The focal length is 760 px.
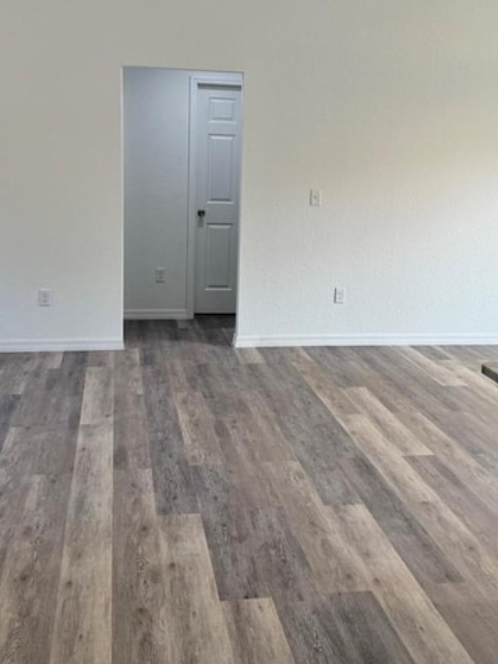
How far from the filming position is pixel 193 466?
3617 mm

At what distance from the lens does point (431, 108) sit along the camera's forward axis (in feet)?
18.2

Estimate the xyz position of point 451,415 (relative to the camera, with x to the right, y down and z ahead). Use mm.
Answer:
(1168, 472, 4380)

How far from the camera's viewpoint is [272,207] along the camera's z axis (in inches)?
219

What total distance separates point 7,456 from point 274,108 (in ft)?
10.2

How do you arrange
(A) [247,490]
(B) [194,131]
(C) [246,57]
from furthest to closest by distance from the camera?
1. (B) [194,131]
2. (C) [246,57]
3. (A) [247,490]

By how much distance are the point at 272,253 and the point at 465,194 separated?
5.14 feet

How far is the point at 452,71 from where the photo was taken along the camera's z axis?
5515 millimetres

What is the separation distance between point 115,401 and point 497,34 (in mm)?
3878

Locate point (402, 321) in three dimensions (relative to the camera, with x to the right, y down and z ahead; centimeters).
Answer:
(120, -9, 590)

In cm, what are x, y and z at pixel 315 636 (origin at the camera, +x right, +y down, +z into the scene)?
(21, 92, 240)

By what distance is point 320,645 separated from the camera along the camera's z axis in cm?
236

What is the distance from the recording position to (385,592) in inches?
104

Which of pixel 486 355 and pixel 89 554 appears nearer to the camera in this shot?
pixel 89 554

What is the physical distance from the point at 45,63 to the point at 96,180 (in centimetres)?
87

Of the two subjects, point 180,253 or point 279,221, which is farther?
point 180,253

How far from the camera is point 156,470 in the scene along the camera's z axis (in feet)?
11.7

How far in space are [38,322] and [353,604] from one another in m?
3.61

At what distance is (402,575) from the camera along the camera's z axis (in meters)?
2.74

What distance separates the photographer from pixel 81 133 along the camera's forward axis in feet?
17.2

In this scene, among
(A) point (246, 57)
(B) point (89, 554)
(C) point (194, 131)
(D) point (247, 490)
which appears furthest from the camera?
(C) point (194, 131)

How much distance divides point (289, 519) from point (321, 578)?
1.42ft

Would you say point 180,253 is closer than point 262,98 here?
No
